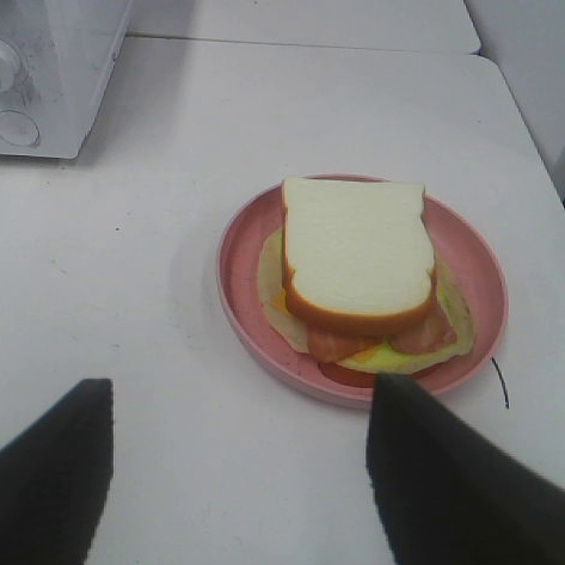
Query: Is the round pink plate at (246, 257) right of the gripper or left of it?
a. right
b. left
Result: a.
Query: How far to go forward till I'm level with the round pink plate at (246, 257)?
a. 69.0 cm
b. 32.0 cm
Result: b.
